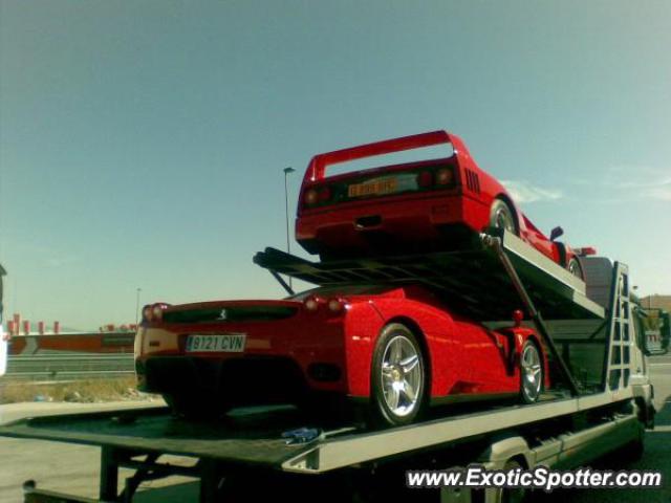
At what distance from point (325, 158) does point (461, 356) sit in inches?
86.8

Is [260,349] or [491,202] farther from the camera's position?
[491,202]

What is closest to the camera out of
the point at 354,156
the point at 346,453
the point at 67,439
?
the point at 346,453

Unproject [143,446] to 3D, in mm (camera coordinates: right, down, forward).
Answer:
(-924, 939, 2943)

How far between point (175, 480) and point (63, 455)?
7.64 feet

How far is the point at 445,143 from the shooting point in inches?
186

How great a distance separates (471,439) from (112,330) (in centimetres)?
3390

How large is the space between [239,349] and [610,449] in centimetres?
474

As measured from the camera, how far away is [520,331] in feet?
16.4

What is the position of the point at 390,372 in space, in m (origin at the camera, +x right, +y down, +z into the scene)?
(0.31, 0.69, 3.47)

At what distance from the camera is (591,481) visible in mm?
5680

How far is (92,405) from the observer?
1360 cm

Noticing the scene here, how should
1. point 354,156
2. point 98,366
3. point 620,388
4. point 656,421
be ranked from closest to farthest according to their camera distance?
point 354,156, point 620,388, point 656,421, point 98,366

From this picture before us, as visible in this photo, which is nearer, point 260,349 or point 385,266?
point 260,349

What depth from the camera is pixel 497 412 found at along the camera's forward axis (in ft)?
12.9

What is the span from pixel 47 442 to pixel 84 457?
4.39 feet

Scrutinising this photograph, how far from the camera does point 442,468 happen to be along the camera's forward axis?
382 centimetres

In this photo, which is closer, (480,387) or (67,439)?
(67,439)

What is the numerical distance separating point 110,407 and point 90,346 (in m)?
10.5

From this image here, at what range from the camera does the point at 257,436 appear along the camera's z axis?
305 cm

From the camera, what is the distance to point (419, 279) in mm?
4957

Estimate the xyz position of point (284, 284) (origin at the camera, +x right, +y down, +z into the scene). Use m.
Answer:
(-0.47, 0.30, 5.64)

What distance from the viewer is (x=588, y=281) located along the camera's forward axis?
7.95 m
